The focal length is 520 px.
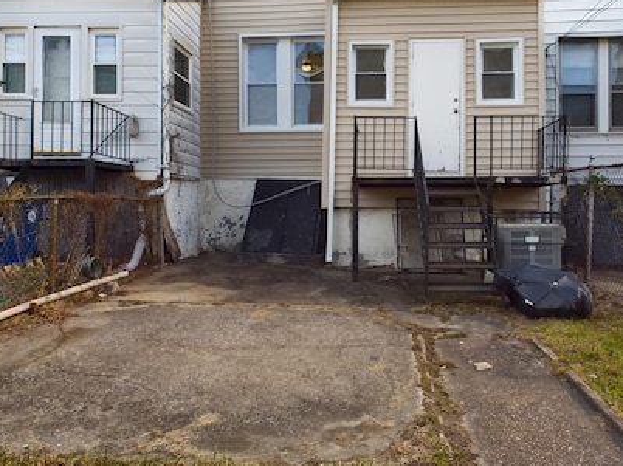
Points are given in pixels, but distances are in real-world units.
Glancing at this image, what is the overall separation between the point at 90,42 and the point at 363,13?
4654mm

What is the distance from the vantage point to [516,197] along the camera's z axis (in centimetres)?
837

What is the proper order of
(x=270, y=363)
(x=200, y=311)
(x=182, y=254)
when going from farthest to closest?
(x=182, y=254)
(x=200, y=311)
(x=270, y=363)

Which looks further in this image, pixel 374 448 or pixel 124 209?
pixel 124 209

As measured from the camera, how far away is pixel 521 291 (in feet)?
18.4

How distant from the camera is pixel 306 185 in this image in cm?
1013

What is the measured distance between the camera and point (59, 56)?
9.06 metres

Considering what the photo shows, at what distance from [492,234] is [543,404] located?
3.54 metres

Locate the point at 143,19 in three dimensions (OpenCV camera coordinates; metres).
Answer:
(-2.81, -3.60, 8.72)

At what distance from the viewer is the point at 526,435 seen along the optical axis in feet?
9.66

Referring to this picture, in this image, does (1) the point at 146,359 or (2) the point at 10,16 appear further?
(2) the point at 10,16

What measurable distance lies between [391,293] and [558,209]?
4378 mm

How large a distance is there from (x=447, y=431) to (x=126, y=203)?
21.0ft

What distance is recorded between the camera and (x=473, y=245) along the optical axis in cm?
624

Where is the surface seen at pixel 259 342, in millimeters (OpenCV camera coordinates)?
(-452, 966, 4729)

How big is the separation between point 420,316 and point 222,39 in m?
7.61

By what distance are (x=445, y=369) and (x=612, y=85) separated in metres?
8.23

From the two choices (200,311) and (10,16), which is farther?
(10,16)

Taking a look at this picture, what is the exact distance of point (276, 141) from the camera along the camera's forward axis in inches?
414

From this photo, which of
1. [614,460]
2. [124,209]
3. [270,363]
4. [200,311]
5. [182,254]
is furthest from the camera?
[182,254]

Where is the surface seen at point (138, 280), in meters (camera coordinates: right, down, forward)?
(-2.44, 0.67, 7.60)

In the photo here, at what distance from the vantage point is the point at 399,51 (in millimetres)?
8228

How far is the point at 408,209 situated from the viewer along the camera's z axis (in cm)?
849
